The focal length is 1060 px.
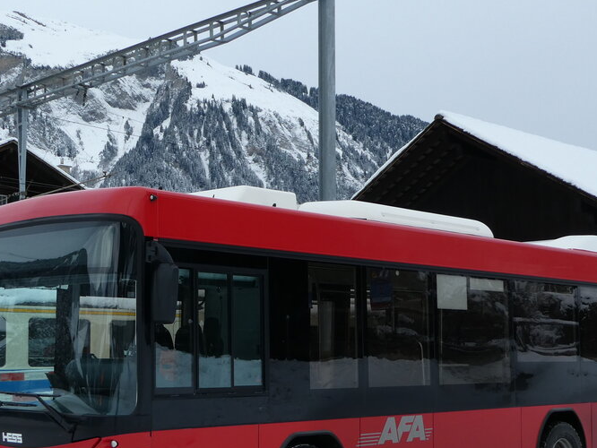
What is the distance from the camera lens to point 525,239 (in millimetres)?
26683

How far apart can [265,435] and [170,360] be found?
112cm

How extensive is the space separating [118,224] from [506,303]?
5.07m

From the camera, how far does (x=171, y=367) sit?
748 cm

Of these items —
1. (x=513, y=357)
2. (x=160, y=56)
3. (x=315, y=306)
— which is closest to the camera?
(x=315, y=306)

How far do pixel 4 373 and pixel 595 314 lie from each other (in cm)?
737

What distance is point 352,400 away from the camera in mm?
8959

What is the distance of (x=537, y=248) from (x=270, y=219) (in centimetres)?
419

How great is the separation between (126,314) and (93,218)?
2.54 ft

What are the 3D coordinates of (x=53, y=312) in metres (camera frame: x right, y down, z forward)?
(-1.74, 0.63, 7.44)

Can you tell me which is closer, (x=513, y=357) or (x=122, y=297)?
(x=122, y=297)

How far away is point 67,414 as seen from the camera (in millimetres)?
7237

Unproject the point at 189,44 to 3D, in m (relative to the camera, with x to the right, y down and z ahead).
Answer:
(-1.92, -3.17, 18.85)

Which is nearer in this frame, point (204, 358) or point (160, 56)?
point (204, 358)

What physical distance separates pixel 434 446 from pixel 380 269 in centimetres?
177

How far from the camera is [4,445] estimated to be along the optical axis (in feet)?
25.3

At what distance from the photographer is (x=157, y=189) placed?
24.5 feet

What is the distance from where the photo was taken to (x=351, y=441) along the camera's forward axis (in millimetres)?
8891

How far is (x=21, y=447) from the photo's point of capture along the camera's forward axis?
24.8 feet

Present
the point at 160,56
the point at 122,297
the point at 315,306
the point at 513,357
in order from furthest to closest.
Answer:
the point at 160,56, the point at 513,357, the point at 315,306, the point at 122,297

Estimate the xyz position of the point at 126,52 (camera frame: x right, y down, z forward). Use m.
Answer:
(-3.46, -3.46, 21.46)

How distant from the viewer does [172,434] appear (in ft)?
24.2

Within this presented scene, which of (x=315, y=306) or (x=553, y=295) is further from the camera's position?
(x=553, y=295)
